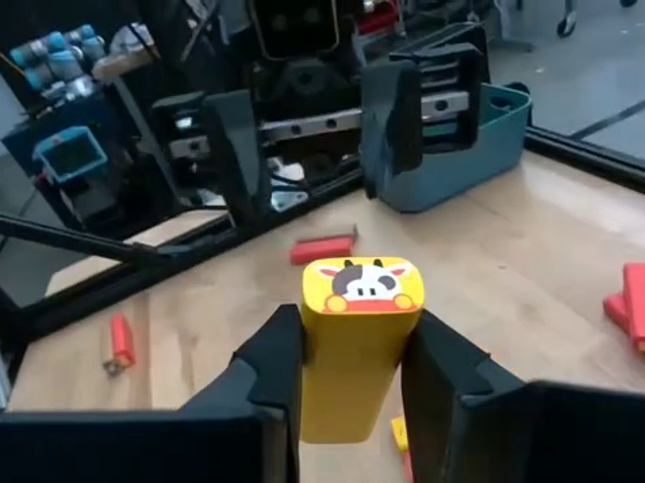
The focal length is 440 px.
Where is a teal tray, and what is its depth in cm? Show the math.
Position in the image: (453, 171)
Endpoints: (416, 211), (528, 96)
Span in pixels = √((528 - 416)² + (211 - 96)²) = 161 px
True span ≈ 19.0 cm
Depth = focal length × true span / span in pixels = 440 × 19.0 / 161 = 51.9 cm
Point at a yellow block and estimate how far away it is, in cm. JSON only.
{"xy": [364, 295], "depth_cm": 8.9}
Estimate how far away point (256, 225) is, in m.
0.63
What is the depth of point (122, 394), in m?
0.46
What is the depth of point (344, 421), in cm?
11.9
